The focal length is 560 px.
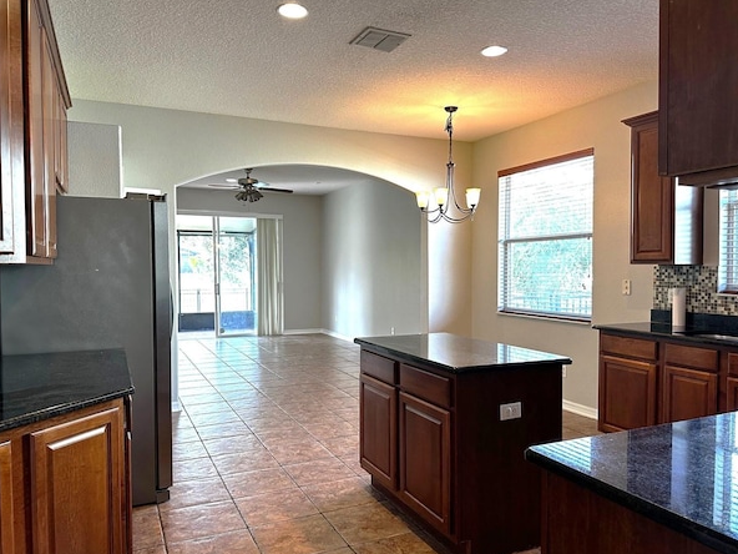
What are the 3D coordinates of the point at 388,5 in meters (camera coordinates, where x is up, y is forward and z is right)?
(1.47, 3.05, 0.11)

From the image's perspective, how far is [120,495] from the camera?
6.89ft

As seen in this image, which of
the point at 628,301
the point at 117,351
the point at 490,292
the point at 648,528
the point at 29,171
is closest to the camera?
the point at 648,528

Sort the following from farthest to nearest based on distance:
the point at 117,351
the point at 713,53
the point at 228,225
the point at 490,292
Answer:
1. the point at 228,225
2. the point at 490,292
3. the point at 117,351
4. the point at 713,53

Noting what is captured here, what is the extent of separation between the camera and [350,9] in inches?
122

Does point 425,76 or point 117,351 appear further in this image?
point 425,76

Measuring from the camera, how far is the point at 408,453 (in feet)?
9.28

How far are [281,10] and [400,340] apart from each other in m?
1.97

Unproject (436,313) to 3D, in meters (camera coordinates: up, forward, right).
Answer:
(-0.41, 6.24, 0.76)

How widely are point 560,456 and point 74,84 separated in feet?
15.0

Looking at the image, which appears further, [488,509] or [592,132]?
[592,132]

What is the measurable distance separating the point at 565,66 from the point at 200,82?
2728 millimetres

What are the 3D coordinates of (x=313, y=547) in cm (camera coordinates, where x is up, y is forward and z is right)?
(-129, 267, -26)

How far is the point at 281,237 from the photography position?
10717mm

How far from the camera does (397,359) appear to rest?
292 centimetres

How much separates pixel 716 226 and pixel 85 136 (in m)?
4.40

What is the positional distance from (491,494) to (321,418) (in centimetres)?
261

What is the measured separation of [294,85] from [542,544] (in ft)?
12.7

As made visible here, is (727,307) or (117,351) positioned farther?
(727,307)

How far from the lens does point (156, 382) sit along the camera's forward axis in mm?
3155

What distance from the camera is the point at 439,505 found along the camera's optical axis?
100 inches

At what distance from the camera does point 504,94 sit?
4.60m

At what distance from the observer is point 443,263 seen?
6.26 meters
